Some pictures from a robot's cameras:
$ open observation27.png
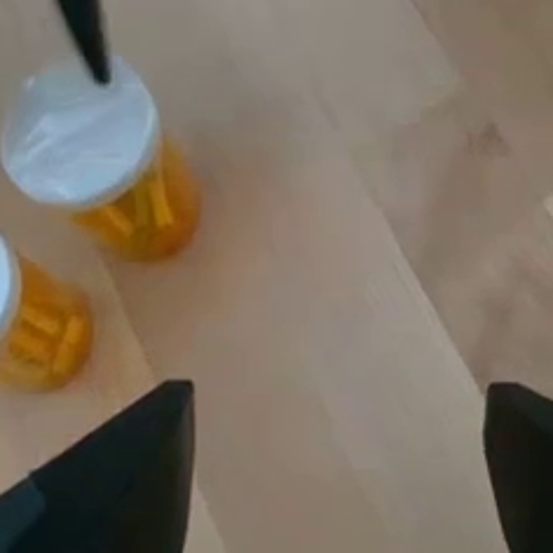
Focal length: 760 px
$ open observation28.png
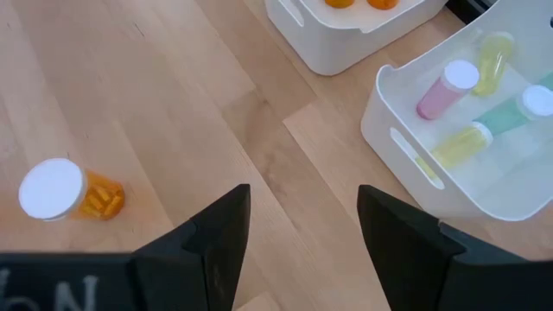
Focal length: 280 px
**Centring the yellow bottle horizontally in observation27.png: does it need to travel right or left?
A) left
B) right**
B) right

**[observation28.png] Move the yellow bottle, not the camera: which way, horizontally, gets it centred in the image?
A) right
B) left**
B) left

